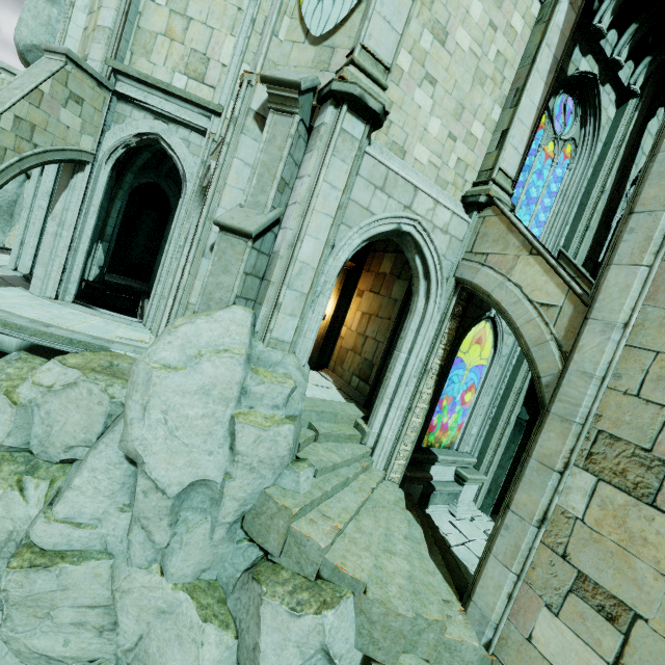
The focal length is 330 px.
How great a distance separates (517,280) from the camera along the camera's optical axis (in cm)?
672

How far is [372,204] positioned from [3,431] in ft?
26.8

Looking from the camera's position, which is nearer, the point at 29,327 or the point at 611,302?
the point at 611,302

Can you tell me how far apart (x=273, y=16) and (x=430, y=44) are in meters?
3.17

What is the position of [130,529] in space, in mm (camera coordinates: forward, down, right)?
(5199, 3079, -3160)

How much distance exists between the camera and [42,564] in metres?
5.23

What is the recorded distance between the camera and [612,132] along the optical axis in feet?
32.6

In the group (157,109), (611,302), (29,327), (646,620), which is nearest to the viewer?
(646,620)

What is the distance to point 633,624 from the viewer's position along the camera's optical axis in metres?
4.24

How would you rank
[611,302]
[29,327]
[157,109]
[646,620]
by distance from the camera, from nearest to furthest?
[646,620], [611,302], [29,327], [157,109]

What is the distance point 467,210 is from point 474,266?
5.06 ft

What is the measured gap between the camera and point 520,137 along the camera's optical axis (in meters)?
7.89

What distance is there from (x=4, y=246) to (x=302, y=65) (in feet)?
61.7

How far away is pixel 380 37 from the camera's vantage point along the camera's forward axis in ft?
19.0

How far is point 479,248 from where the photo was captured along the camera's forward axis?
303 inches

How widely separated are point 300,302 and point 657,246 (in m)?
5.61

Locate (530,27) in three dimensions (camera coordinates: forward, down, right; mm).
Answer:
(7910, -7255, 4709)

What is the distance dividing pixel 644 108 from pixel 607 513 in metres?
11.8

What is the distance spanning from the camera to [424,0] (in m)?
6.52

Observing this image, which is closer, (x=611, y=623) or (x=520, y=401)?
(x=611, y=623)

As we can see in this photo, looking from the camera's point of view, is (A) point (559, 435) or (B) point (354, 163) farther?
(B) point (354, 163)

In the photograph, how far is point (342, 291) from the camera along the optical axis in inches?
503

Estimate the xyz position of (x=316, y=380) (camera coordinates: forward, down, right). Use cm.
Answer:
(1153, 168, -56)
